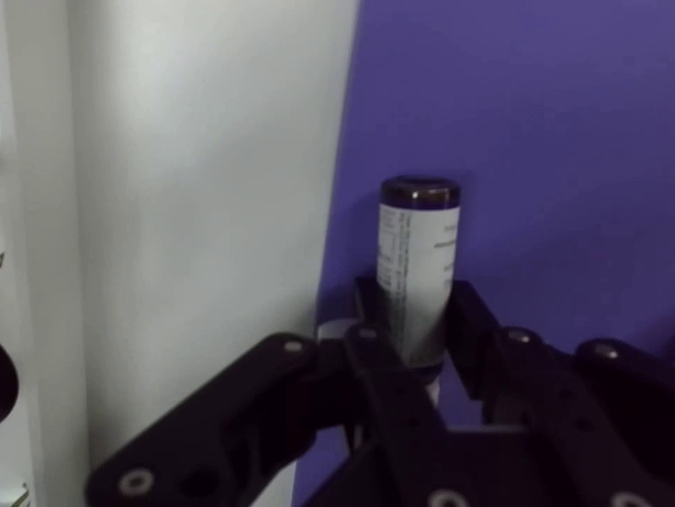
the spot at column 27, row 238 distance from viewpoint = 14 centimeters
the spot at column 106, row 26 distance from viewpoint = 15 centimeters
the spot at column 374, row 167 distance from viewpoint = 17 centimeters
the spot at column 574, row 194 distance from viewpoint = 18 centimeters
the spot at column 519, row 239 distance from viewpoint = 18 centimeters
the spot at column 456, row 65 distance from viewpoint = 16 centimeters
